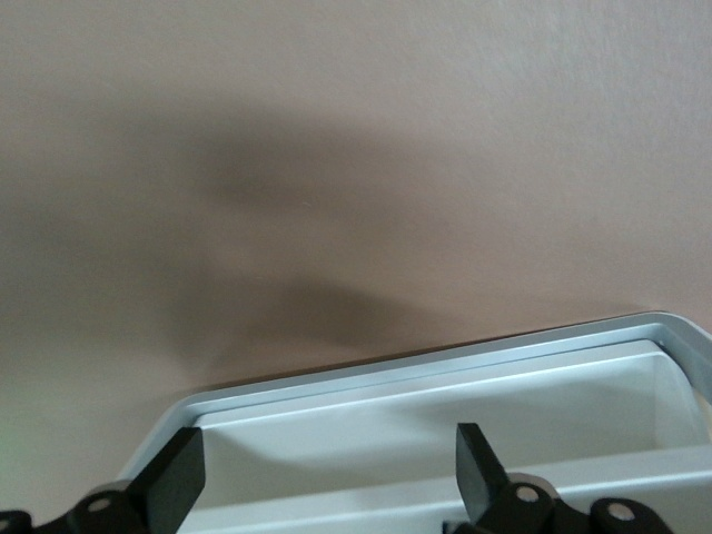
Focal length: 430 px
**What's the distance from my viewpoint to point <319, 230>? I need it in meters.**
0.218 m

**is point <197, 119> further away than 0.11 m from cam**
yes

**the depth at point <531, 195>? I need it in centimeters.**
20.0 cm

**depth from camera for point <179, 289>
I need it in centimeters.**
24.0 cm

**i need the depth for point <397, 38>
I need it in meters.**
0.179 m

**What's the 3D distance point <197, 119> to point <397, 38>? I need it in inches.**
3.9 in

